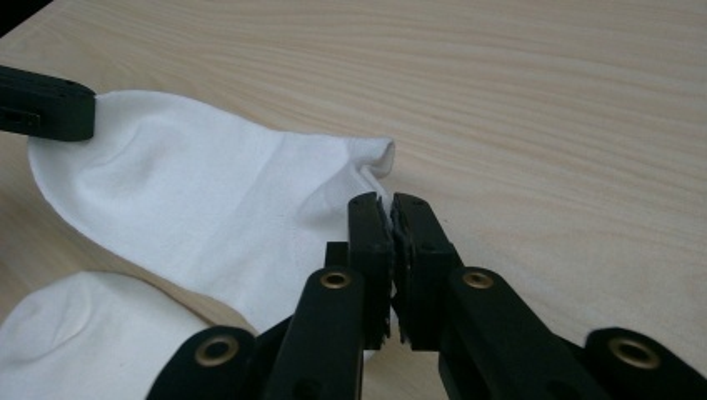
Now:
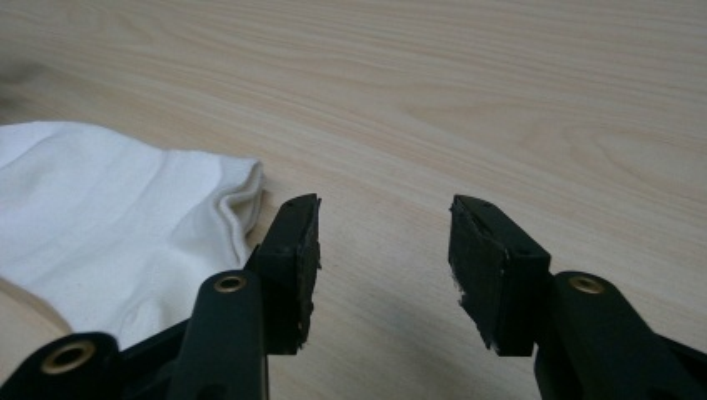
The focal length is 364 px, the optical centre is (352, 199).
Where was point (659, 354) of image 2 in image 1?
on the gripper
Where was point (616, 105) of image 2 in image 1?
out of view
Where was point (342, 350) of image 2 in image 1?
out of view
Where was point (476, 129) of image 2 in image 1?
[563, 270]
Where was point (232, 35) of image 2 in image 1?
[268, 109]
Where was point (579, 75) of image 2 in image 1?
[698, 187]
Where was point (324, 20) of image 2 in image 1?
[370, 89]
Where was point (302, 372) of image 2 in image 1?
out of view
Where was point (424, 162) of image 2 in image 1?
hidden
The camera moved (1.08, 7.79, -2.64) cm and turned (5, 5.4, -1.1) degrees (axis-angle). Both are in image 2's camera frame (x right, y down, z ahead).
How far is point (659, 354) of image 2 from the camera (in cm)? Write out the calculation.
Same point in image 1: it moves with the camera, so can't triangulate
Estimated depth ≈ 5.1 cm
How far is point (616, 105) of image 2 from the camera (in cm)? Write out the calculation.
Same point in image 1: out of view, so can't triangulate
Estimated depth ≈ 17.7 cm
